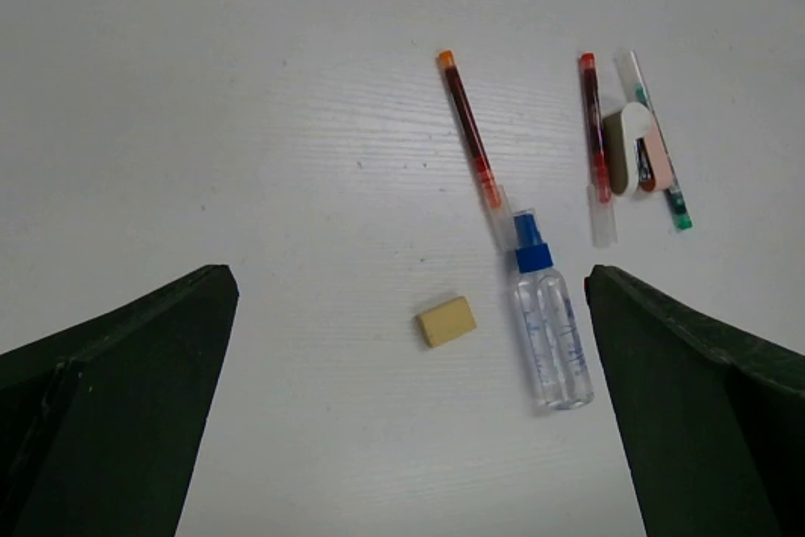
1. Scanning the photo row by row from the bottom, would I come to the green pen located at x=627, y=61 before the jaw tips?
no
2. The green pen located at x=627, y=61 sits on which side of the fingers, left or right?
right
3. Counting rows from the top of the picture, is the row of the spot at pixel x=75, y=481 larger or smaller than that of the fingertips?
larger
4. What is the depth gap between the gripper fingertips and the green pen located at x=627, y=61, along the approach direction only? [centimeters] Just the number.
29.3
